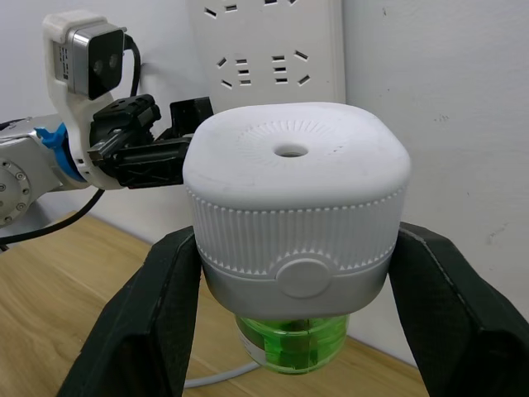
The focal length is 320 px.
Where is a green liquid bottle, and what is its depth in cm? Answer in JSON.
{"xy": [298, 346], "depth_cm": 9.5}
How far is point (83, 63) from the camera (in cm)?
17.8
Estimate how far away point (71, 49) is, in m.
0.174
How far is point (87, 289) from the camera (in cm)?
44.5
